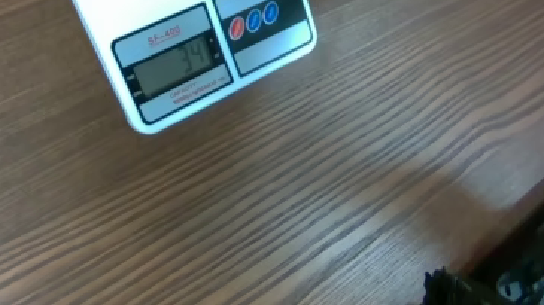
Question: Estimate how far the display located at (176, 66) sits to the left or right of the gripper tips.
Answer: 2 centimetres left

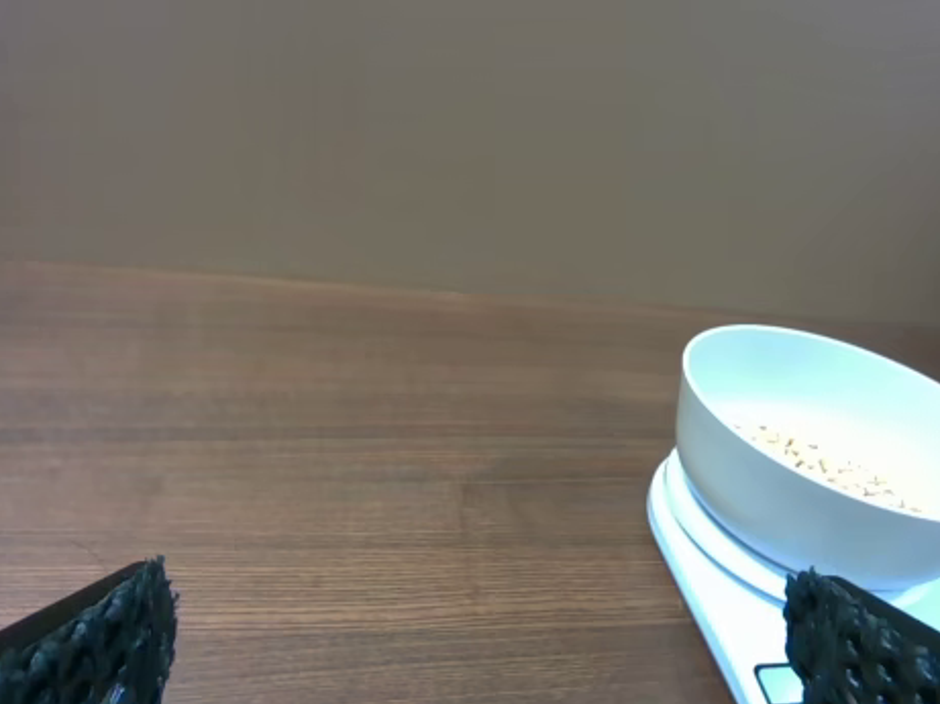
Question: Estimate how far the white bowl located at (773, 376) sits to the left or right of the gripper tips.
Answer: 17 centimetres right

